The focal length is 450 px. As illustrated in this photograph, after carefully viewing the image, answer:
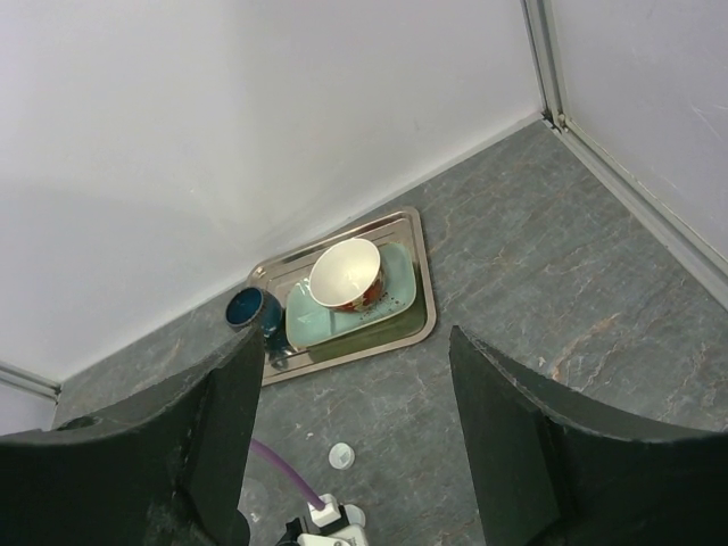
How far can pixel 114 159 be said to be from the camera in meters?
0.672

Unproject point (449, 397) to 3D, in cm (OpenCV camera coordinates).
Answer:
(10.7, 15.0, 53.8)

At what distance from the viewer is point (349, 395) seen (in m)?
0.607

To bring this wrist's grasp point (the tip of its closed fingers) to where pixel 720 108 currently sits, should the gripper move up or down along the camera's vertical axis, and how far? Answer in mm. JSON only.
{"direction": "up", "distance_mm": 171}

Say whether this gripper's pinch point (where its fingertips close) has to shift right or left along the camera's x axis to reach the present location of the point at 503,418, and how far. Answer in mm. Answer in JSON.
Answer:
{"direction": "right", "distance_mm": 32}

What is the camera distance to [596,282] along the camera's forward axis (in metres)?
0.528

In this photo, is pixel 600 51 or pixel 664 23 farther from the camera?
pixel 600 51

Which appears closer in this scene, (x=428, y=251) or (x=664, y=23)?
(x=664, y=23)

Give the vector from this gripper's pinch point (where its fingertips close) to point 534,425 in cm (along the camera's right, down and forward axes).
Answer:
(3.2, 0.6, -7.2)

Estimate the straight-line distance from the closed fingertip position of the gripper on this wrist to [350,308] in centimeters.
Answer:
48.3

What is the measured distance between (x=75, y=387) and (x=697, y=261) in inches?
43.99

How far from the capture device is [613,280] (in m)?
0.520

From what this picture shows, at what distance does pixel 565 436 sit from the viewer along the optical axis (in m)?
0.065

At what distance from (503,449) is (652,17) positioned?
0.504m

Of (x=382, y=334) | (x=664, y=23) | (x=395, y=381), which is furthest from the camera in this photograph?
(x=382, y=334)

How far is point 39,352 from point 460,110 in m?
0.967

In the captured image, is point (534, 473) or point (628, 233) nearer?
point (534, 473)

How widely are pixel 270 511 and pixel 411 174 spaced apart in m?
0.571

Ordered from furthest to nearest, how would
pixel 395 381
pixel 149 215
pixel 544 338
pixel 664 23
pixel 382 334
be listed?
pixel 149 215
pixel 382 334
pixel 395 381
pixel 544 338
pixel 664 23

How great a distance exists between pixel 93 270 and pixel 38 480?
888mm

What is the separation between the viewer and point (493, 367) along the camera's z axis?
0.103 m

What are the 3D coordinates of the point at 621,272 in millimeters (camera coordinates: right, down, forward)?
(307, -2, 521)

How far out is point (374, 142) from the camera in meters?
0.743

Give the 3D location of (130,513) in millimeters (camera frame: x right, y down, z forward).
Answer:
(-33, 34, 63)

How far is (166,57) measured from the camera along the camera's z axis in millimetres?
589

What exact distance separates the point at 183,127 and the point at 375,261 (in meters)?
0.350

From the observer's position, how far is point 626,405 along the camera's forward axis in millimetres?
443
